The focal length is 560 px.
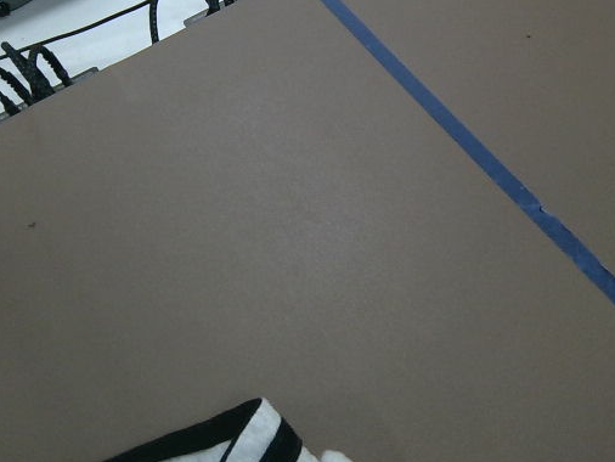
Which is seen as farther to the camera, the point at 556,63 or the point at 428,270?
the point at 556,63

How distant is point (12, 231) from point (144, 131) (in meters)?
0.087

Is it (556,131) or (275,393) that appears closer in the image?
(275,393)

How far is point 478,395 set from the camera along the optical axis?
23.6cm

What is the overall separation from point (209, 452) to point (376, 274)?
10.7cm

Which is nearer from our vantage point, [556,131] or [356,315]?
[356,315]

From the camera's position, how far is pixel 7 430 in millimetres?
250

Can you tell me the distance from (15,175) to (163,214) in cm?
9.4

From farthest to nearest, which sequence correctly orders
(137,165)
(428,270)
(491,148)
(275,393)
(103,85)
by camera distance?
(103,85) > (137,165) > (491,148) > (428,270) > (275,393)

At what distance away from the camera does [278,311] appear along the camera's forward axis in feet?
0.861

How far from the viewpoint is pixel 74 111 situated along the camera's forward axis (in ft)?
1.111

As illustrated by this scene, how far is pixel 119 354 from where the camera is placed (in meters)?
0.261

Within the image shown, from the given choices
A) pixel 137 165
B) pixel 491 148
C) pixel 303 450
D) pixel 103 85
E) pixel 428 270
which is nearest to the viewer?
pixel 303 450

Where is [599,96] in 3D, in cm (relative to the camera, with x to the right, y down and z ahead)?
(15.9, -7.3, 30.1)

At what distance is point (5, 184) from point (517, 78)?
29.2cm

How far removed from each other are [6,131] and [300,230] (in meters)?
0.191

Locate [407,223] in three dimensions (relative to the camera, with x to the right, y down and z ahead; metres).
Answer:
(0.050, -0.004, 0.278)

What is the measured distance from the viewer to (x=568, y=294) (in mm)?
251

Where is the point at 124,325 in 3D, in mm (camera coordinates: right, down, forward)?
(-86, 44, 268)

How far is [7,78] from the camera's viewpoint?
1.363ft

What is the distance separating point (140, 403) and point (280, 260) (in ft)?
0.293

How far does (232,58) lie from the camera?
34.5 centimetres

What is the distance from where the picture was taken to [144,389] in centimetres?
25.2
